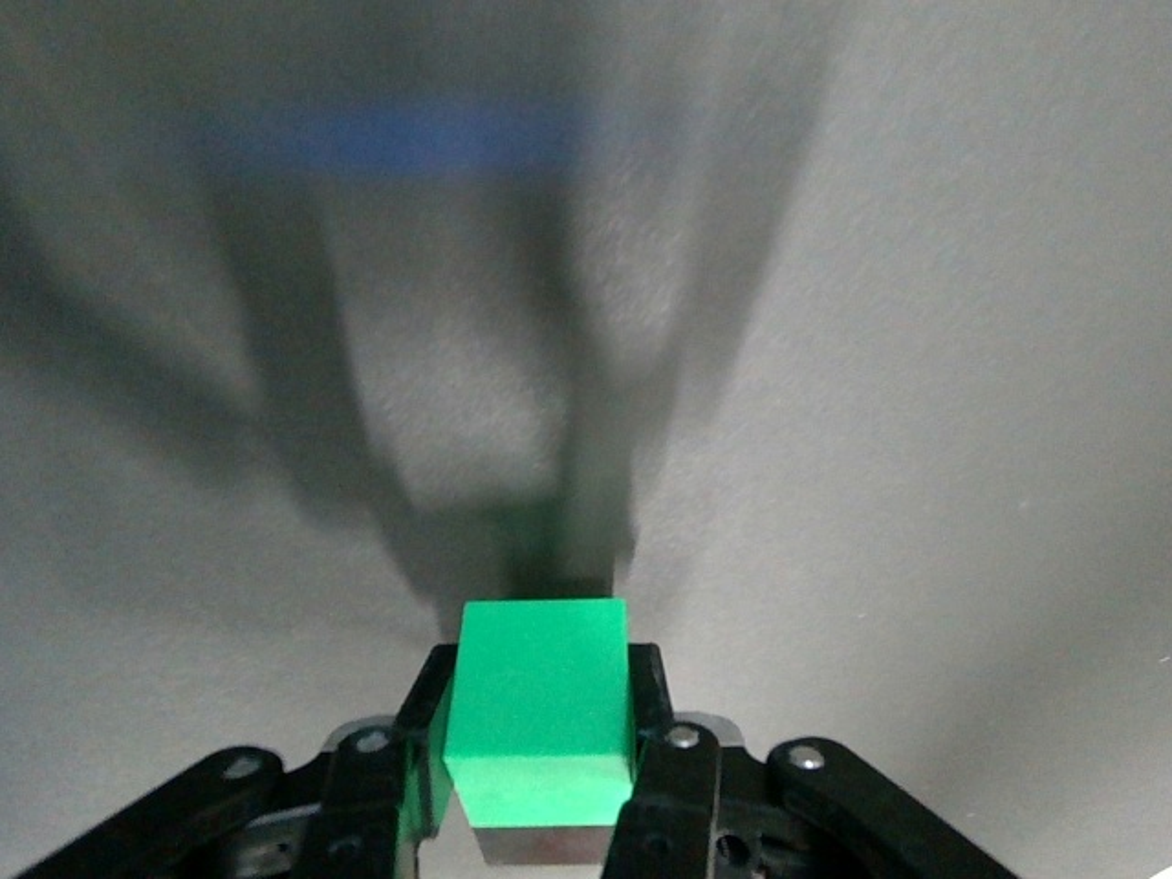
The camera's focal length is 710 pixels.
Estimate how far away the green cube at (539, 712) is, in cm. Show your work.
Actual size ≈ 4.4 cm
Edge pixels: (539, 601), (539, 826)
Apparent size = 826 − 601 = 225 px
Depth = focal length × actual size ÷ apparent size = 710 × 4.4 ÷ 225 = 13.9 cm
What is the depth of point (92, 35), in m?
0.089
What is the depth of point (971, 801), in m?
0.287
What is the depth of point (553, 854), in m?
0.153
